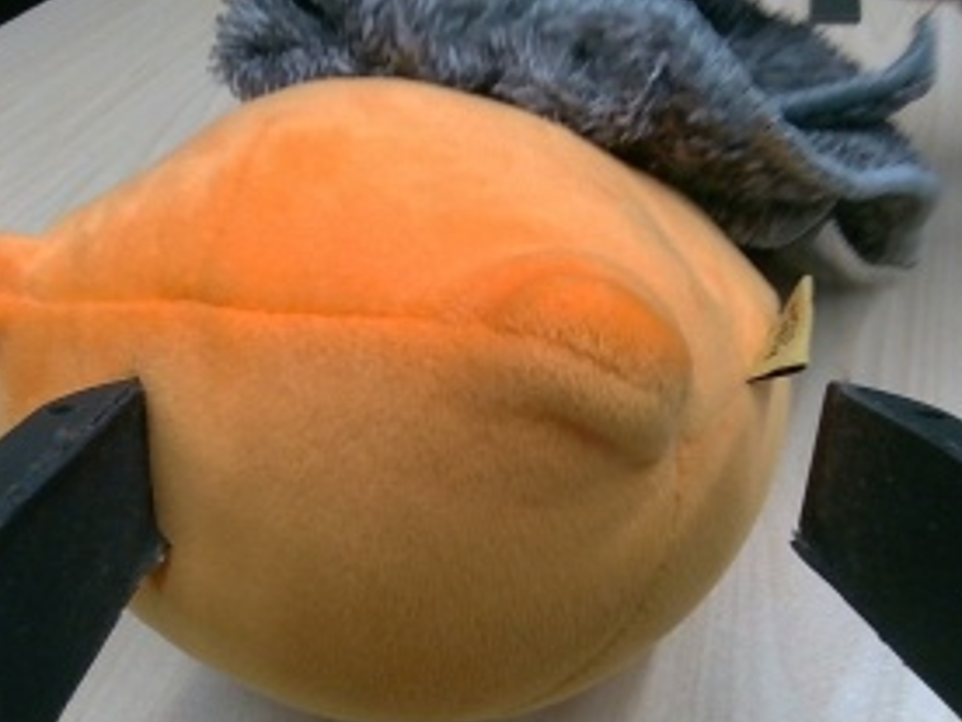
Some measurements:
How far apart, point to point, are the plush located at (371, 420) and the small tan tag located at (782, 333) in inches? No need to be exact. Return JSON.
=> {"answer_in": 2}
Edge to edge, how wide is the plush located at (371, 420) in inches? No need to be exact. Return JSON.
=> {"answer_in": 4}
